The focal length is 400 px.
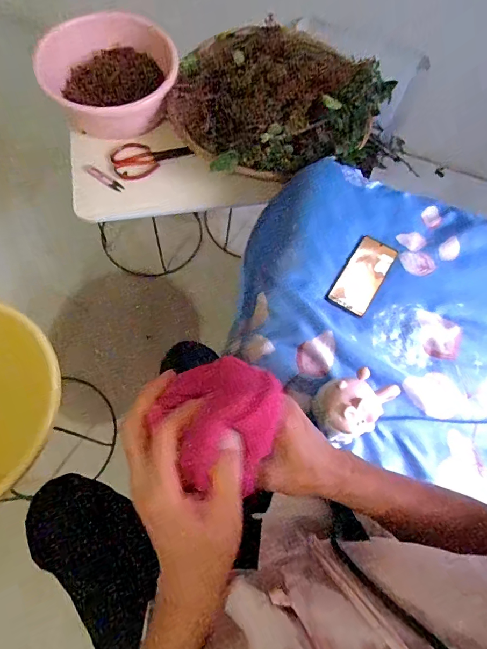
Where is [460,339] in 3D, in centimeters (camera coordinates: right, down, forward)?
(38.5, 2.6, 71.2)

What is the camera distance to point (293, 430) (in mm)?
343

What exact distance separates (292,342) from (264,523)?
1.029ft

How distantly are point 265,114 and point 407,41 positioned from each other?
728 millimetres

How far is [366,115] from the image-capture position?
0.924m

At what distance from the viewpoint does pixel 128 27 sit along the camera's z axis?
951 mm

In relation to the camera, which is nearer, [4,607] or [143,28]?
[143,28]

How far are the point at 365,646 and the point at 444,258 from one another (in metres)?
0.684

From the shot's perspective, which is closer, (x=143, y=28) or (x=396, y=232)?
(x=396, y=232)

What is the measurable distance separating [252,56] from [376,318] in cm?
70.1

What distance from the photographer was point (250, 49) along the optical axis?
0.952 metres

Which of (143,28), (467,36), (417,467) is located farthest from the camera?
(467,36)

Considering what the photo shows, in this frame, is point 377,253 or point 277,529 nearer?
point 277,529

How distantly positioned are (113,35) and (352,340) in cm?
90.9

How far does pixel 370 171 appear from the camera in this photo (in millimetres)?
1446

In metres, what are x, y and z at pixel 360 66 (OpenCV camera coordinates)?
(0.274, -0.602, 0.937)

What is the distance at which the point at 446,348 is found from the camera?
709 mm

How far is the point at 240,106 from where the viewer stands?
96.1cm

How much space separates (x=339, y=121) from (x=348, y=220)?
0.974 feet

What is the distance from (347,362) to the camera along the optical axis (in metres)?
0.693

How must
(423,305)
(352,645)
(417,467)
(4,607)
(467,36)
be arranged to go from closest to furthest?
(352,645) < (417,467) < (423,305) < (4,607) < (467,36)

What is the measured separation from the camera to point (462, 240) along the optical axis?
0.770 m

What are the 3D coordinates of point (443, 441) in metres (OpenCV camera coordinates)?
(0.330, 0.192, 0.662)
